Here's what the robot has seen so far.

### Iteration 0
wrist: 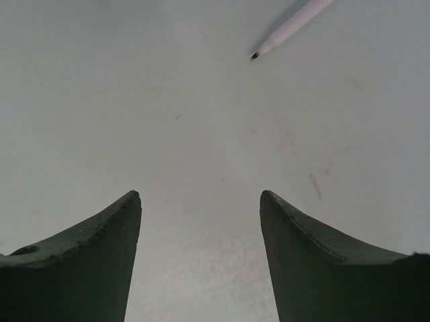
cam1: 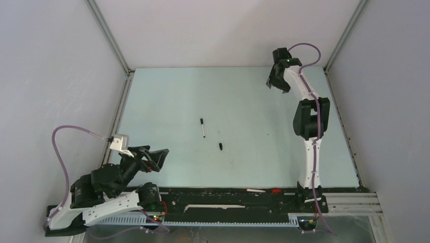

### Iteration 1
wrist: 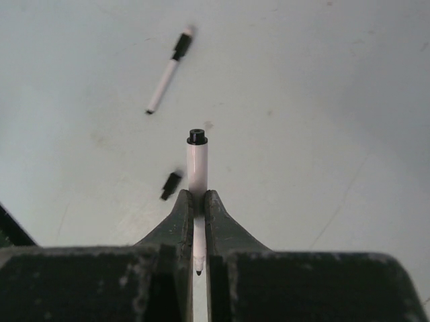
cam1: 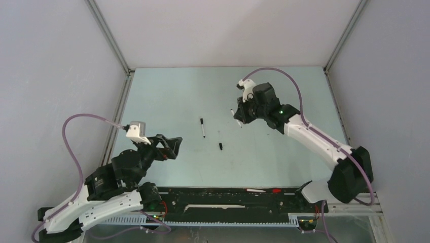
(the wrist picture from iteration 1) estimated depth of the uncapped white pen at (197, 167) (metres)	0.134
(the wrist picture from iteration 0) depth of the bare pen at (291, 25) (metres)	0.199
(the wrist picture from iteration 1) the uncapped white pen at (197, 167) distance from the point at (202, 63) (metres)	0.242
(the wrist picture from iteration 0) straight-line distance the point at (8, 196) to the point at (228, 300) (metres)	0.222
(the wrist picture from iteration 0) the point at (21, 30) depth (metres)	0.196
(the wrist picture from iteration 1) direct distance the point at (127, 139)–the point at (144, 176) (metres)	0.053
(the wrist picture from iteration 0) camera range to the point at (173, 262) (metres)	0.263
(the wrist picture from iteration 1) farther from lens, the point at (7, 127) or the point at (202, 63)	point at (7, 127)
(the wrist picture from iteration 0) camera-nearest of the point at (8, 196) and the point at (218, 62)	point at (218, 62)
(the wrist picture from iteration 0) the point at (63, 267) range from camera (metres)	0.064
